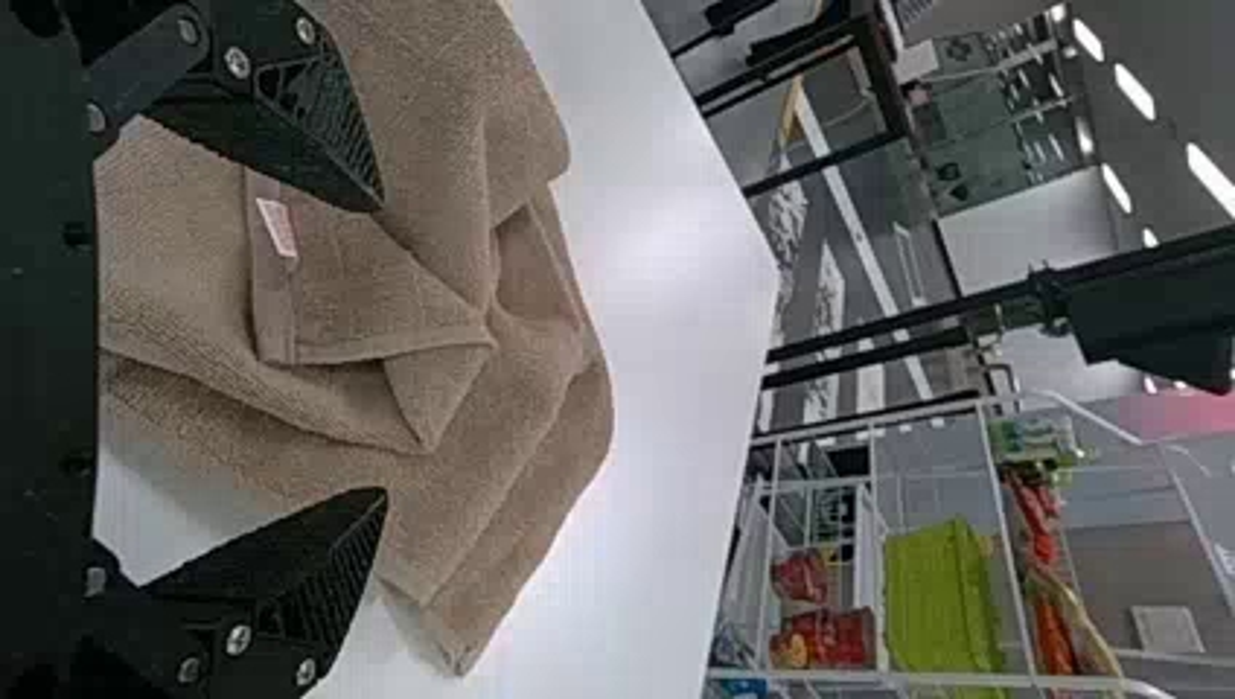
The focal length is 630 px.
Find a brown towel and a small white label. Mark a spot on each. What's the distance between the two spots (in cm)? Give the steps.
Brown towel: at (353, 350), depth ≈ 27.0 cm
Small white label: at (275, 216), depth ≈ 26.6 cm
Offset across the image ≈ 6.5 cm
Depth offset = 27.0 - 26.6 = 0.4 cm
Distance = √(offset across the image² + depth offset²) = √(6.5² + 0.4²) = 6.5 cm
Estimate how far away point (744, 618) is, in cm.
180.7
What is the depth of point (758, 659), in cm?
145.4
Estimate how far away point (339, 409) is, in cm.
26.9
